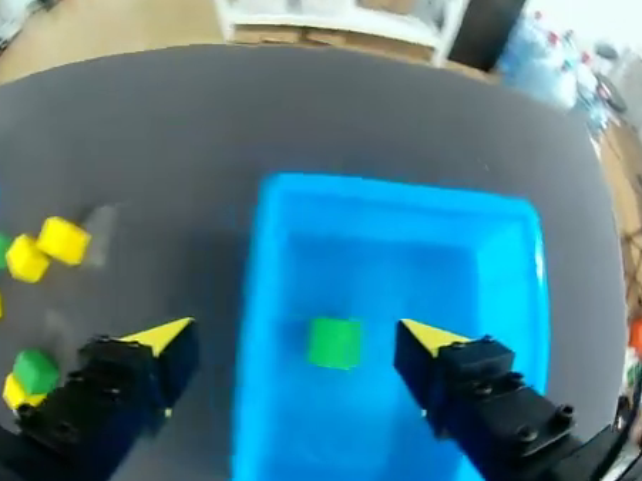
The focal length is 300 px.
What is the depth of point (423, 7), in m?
1.239
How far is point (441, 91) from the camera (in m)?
0.280
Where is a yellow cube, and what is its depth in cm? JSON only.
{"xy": [61, 241], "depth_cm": 19.3}
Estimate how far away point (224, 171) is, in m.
0.243
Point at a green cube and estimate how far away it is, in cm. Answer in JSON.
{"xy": [333, 337], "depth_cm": 16.6}
